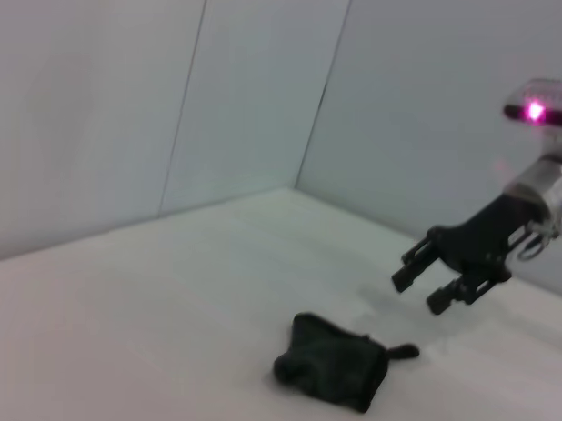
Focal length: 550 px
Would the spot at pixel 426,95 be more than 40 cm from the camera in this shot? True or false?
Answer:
true
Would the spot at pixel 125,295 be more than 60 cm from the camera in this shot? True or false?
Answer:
false
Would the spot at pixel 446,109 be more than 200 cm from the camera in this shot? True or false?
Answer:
false
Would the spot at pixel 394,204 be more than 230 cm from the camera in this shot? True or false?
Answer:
false
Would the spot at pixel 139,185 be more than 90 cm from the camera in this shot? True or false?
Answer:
false
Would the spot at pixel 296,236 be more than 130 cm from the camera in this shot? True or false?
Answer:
false
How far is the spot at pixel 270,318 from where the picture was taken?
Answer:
That's 54.8 cm.
